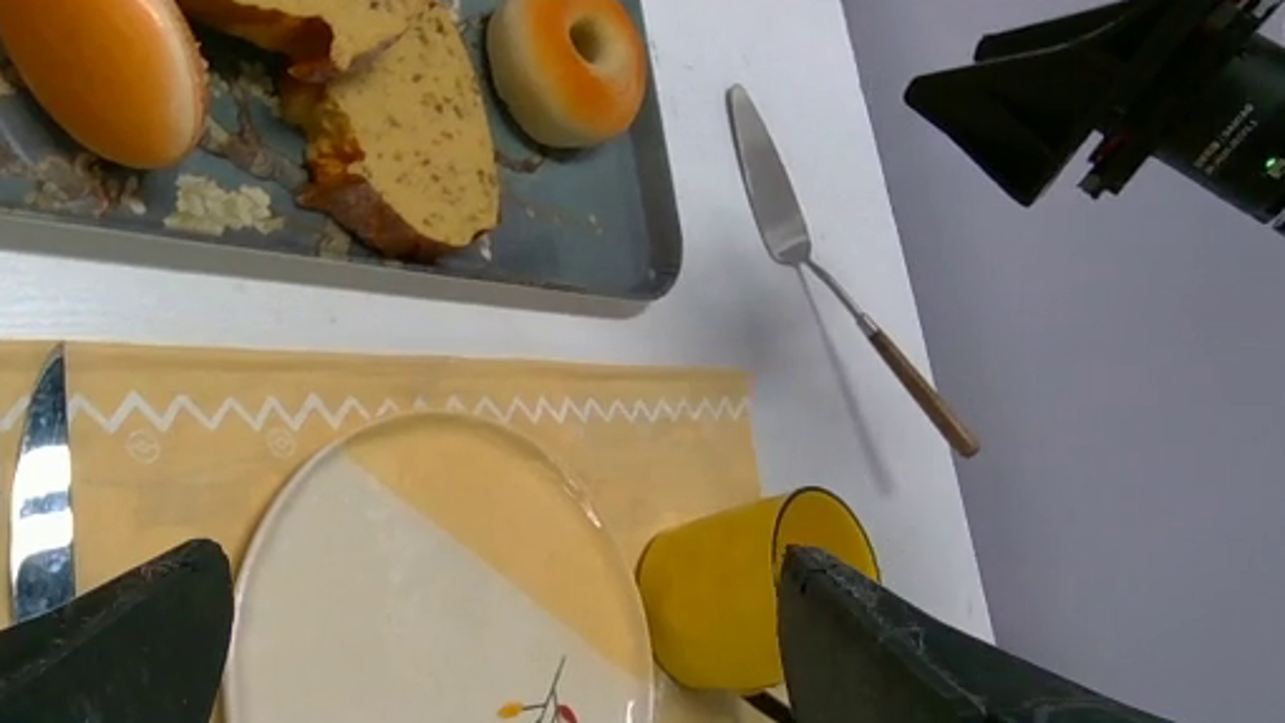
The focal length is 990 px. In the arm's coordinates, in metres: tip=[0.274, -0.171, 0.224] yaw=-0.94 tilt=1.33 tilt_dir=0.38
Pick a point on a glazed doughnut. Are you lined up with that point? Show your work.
Glazed doughnut: pixel (568, 56)
Where the gripper would land if lowered straight down: (36, 678)
Error right in the picture ≈ 0.173 m
Error up in the picture ≈ 0.296 m
Picture right, in the arm's axes = (cos(yaw), sin(yaw)) = (cos(-0.94), sin(-0.94)) = (0.590, -0.808)
Picture up, in the arm's axes = (-sin(yaw), cos(yaw)) = (0.808, 0.590)
Move = error right × picture right + error up × picture up = 0.173 × (0.590, -0.808) + 0.296 × (0.808, 0.590) = (0.341, 0.035) m
Goal = tip + move = (0.274, -0.171) + (0.341, 0.035) = (0.615, -0.136) m
Length of the move = √(0.341² + 0.035²) = 0.343 m
Lined up (within 0.02 m)? 0.343 ≥ 0.02, so no
